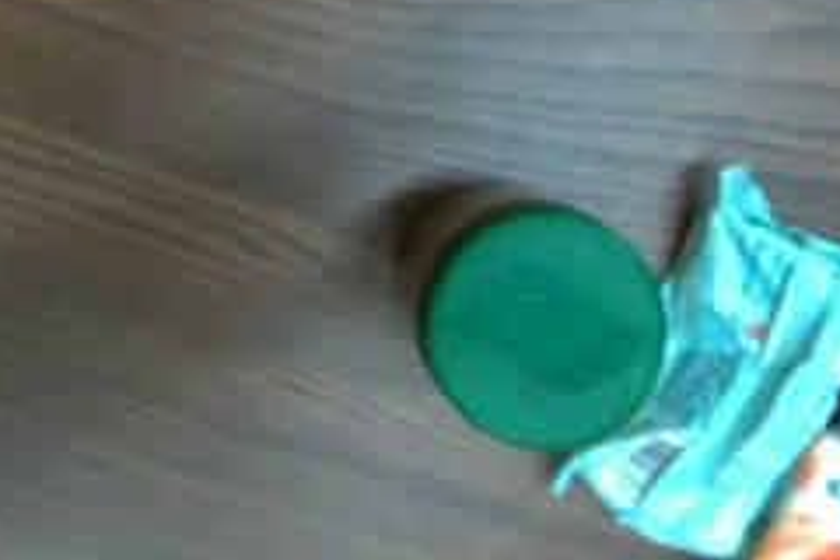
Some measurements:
If a person looks straight into the lens, is the green-lidded jar on their left side relative to the teal packet at (785, 306)?
Options: no | yes
=> no
To stop the green-lidded jar from being pushed sideways into the teal packet at (785, 306), which side of the green-lidded jar should a stopper go on, right or left, as the camera sees it?
Options: left | right
=> right
